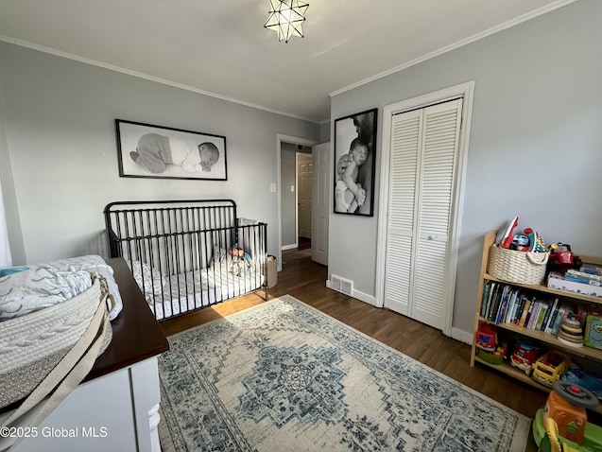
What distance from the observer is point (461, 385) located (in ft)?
5.12

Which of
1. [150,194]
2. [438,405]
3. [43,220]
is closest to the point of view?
[438,405]

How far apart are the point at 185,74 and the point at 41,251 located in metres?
2.05

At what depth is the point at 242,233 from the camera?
120 inches

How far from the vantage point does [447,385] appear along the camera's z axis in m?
1.56

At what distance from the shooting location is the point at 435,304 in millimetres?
2175

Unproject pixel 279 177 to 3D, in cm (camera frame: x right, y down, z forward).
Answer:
(-33, -73, 365)

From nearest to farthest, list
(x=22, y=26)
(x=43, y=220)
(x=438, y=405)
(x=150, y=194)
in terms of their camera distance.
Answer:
(x=438, y=405)
(x=22, y=26)
(x=43, y=220)
(x=150, y=194)

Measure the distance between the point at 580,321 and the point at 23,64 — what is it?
422cm

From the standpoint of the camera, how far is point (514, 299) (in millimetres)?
1573

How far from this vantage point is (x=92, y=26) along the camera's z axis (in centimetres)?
171

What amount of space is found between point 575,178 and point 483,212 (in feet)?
1.62

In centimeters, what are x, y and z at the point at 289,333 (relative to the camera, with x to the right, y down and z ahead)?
(-10, 92, 209)

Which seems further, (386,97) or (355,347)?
(386,97)

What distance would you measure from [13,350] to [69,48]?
102 inches

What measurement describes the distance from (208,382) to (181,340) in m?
0.57

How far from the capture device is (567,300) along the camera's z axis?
1514 mm

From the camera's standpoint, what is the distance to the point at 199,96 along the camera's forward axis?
111 inches

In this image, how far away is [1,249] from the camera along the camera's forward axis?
4.28 ft

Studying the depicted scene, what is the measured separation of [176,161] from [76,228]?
1.11 m

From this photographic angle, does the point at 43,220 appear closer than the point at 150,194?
Yes

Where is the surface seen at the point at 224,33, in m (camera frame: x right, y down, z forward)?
(-0.56, -1.39, 1.77)

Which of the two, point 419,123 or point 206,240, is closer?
point 419,123
